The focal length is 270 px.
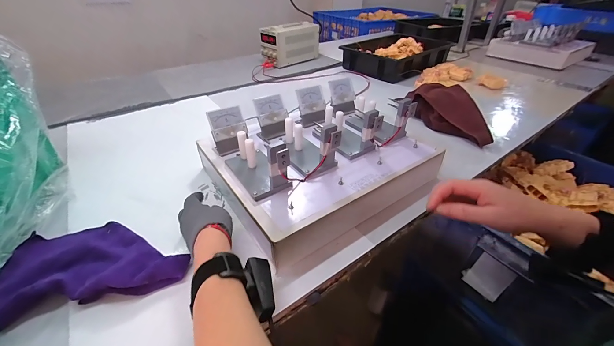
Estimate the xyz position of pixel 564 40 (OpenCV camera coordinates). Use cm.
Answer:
(123.2, -63.5, 127.1)

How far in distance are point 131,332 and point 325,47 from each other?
156.9 centimetres

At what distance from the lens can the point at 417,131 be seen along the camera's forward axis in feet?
2.482

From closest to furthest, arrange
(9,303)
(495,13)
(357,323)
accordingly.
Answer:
(9,303), (357,323), (495,13)

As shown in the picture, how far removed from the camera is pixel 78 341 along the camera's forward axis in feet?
1.021

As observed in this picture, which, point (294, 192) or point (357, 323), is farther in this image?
point (357, 323)

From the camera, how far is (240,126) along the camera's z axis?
505 millimetres

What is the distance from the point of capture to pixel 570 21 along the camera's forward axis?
146.4cm

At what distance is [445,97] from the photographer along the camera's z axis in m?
0.740

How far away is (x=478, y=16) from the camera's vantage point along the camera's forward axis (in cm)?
208.1

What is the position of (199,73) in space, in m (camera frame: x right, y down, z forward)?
(-0.567, -0.523, 1.396)

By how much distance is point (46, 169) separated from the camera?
0.517 m

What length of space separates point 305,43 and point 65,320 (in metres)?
1.222

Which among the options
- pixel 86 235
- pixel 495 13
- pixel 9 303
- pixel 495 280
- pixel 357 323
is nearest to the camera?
pixel 9 303

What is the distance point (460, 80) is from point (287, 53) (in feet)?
2.371

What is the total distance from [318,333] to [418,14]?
8.223 feet

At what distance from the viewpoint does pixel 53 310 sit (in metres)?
0.336

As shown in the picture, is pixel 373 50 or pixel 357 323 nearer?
pixel 357 323

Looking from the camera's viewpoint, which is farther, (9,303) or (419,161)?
(419,161)

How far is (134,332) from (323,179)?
32.5cm

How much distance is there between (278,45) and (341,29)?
109.4 centimetres

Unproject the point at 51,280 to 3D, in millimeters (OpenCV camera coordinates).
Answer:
(-319, 135, 331)

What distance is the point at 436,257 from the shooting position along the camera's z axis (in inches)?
26.79
